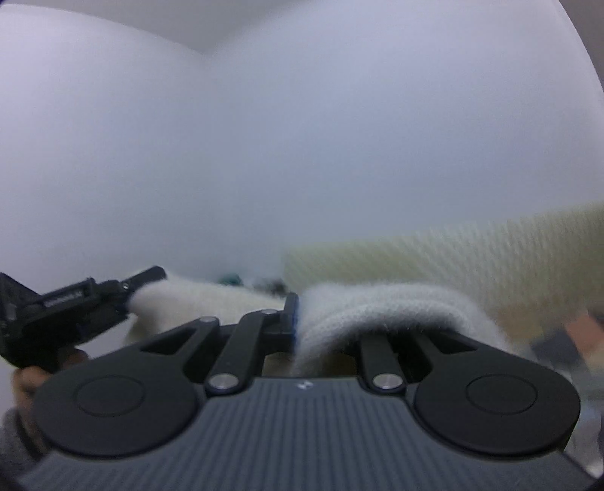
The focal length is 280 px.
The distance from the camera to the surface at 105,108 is 1.06 metres.
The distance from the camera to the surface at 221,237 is 1.71 metres.
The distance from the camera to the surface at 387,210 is 1.27 metres.
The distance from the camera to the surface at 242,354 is 0.07 metres.
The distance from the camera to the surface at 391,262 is 1.21 metres.
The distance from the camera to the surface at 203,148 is 1.62 metres.
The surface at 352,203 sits 1.36 metres from the camera.
